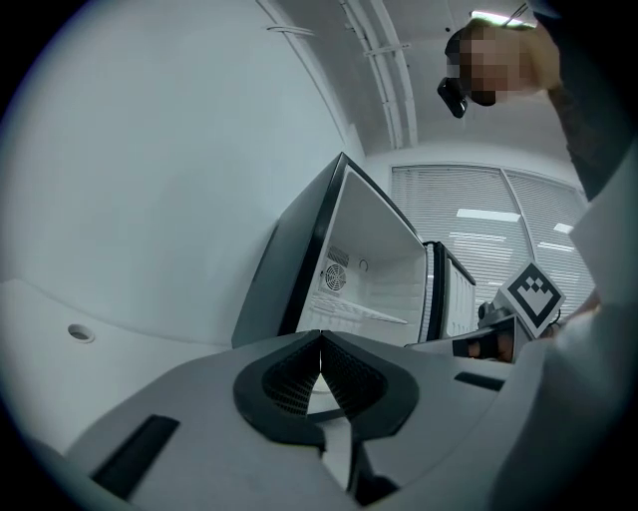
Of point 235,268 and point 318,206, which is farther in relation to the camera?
point 235,268

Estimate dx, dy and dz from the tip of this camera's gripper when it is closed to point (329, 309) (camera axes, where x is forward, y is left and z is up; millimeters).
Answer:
(339, -26, -113)

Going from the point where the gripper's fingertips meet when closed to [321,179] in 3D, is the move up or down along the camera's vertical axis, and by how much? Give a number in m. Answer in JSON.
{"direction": "up", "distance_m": 0.210}

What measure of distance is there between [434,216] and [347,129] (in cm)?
106.0

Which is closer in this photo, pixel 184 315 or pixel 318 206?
pixel 318 206

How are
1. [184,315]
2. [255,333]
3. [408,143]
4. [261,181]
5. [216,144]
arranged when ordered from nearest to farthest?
[255,333]
[184,315]
[216,144]
[261,181]
[408,143]

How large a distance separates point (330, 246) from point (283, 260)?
0.26 metres

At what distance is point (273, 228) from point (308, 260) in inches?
14.80

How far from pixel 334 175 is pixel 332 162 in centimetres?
6.4

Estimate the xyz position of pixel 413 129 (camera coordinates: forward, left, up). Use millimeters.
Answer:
(1101, -958, 1286)

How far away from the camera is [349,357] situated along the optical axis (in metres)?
0.08

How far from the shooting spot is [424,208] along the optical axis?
1.08 meters

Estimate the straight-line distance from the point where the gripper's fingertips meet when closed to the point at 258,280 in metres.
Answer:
0.30

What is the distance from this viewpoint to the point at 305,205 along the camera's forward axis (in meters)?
0.30

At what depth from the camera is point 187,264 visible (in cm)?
30.4

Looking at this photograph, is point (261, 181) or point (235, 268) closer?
point (235, 268)

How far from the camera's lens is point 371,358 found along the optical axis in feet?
0.22

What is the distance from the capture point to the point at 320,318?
1.403 ft

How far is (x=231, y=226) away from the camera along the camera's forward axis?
0.40m

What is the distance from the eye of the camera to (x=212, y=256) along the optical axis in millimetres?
358

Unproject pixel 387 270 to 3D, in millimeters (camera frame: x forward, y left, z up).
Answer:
(519, -251, -54)

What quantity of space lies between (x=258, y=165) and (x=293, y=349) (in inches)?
22.12

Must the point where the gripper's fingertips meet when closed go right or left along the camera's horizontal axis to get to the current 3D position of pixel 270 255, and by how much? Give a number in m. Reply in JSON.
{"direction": "left", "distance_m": 0.126}

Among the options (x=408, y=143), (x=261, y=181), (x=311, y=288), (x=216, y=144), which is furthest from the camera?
(x=408, y=143)

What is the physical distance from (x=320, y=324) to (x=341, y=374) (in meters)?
0.37

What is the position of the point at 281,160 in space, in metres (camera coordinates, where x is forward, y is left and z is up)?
(0.535, 0.148, 0.385)

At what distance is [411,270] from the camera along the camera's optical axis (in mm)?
445
